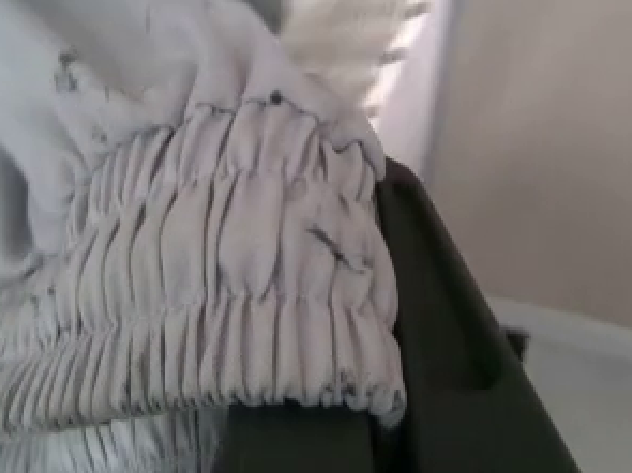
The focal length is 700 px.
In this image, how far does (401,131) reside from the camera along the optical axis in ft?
3.436

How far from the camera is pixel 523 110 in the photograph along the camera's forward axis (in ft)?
3.215

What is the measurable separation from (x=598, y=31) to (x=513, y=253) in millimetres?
323

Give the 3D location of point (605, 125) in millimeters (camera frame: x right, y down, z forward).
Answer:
(376, -146, 896)

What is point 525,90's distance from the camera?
98.0cm

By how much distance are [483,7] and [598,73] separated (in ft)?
0.732

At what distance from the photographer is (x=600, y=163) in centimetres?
89.7

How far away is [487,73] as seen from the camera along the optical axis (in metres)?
1.026

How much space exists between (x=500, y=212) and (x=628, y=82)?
0.797ft

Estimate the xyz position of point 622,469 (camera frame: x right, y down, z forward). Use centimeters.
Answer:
(37.6, 28.6, 87.0)

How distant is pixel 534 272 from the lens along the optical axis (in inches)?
37.50

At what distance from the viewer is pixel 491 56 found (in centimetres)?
102.3

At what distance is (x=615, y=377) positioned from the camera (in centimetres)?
88.0

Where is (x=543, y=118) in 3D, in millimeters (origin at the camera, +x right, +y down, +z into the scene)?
(316, -165, 958)

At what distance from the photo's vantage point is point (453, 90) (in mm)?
1066

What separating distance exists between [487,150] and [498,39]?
0.555ft

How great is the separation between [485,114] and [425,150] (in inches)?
4.37
